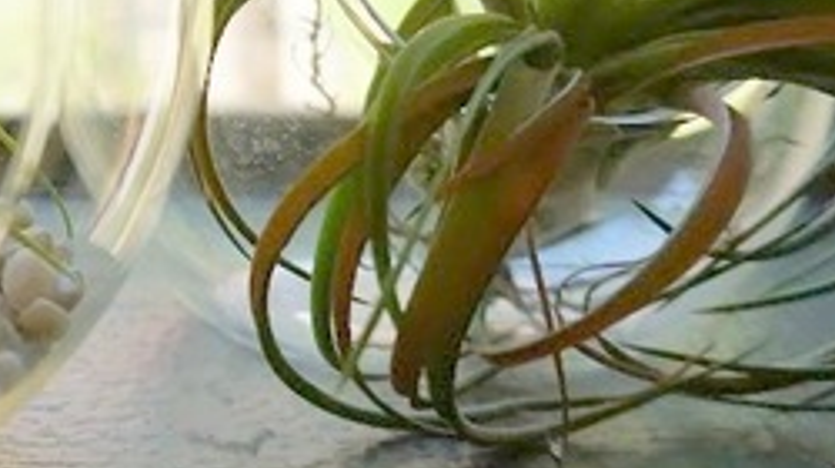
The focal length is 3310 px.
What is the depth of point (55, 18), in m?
0.351
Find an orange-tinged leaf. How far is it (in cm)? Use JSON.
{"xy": [482, 235], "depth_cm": 34.2}
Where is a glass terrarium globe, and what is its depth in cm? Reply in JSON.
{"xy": [339, 8], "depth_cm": 39.5}
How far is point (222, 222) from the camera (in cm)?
39.0
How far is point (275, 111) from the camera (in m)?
0.398
